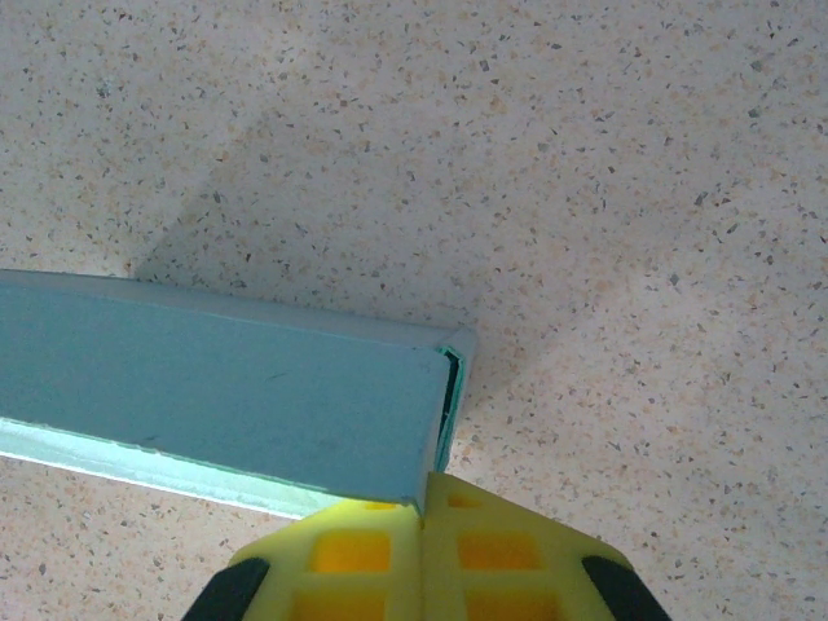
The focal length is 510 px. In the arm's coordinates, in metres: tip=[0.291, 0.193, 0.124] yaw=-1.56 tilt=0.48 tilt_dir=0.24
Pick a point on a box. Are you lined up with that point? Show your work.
Box: pixel (221, 390)
Where the gripper would land: (456, 401)
Gap right in the image ≈ -0.034 m
Gap up in the image ≈ 0.021 m
Image right, in the arm's axes = (cos(yaw), sin(yaw)) = (cos(-1.56), sin(-1.56)) = (0.011, -1.000)
Image up, in the arm's axes = (-sin(yaw), cos(yaw)) = (1.000, 0.011)
Move = gap right × image right + gap up × image up = -0.034 × (0.011, -1.000) + 0.021 × (1.000, 0.011) = (0.021, 0.034) m
New position = tip + move = (0.291, 0.193) + (0.021, 0.034) = (0.312, 0.227) m
Distance to move = √(0.021² + 0.034²) = 0.040 m
Lined up (within 0.02 m)? 0.040 ≥ 0.02, so no
